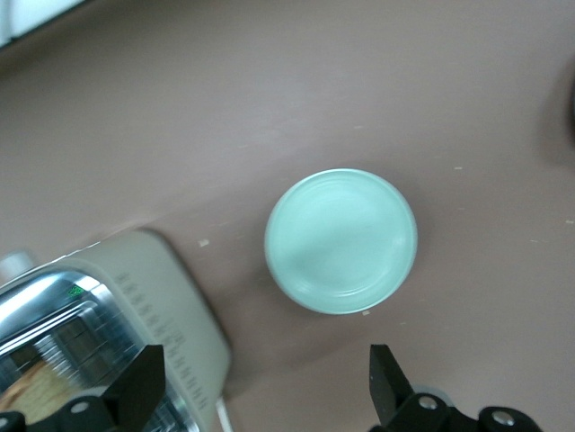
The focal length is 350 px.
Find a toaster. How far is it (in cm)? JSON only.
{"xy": [81, 314], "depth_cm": 31.5}
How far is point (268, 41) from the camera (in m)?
0.448
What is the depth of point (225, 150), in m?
0.471
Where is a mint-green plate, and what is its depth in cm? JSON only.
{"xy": [342, 229], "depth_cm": 48.1}
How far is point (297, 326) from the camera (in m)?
0.512
